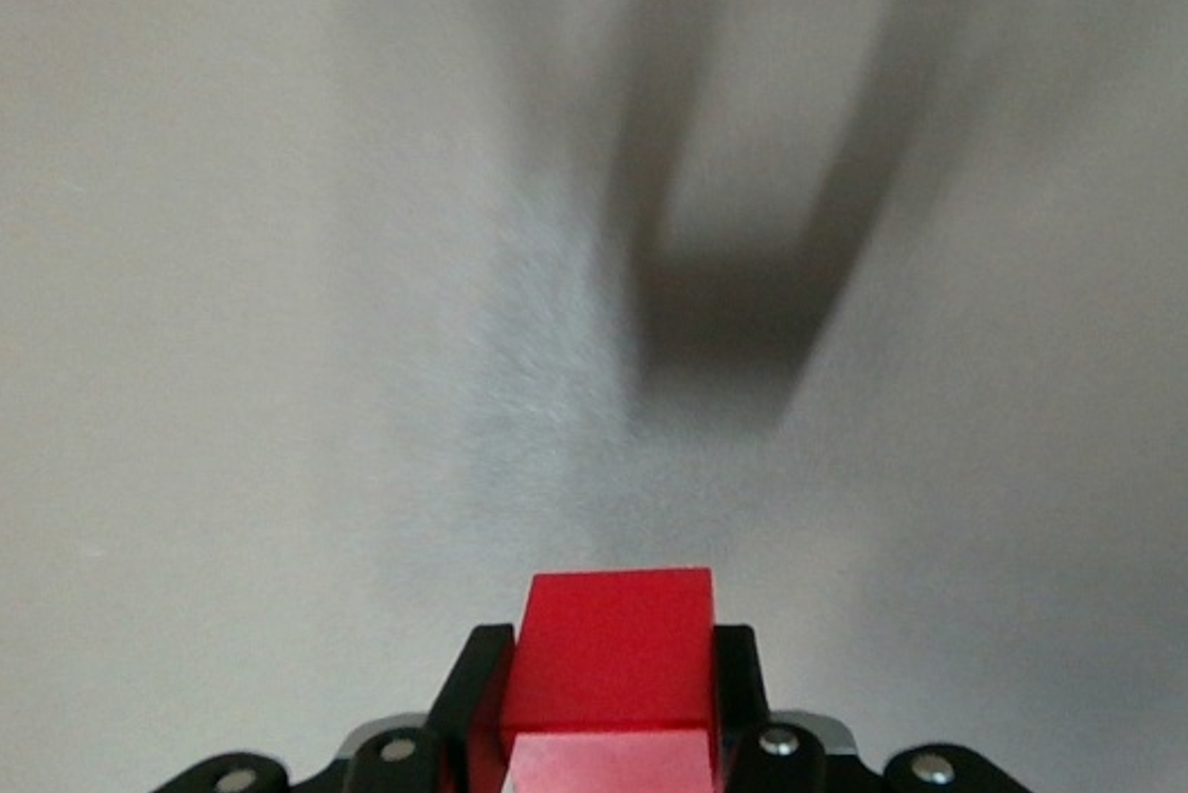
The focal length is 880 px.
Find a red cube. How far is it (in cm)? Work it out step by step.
Position in the image: (610, 730)
Edge pixels: (502, 715), (712, 708)
Size in pixels = √((712 - 502)² + (715 - 708)²) = 210 px
True size ≈ 3.3 cm
Depth = focal length × true size / size in pixels = 880 × 3.3 / 210 = 13.8 cm
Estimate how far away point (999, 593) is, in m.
0.226
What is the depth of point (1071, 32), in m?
0.150
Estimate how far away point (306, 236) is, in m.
0.180
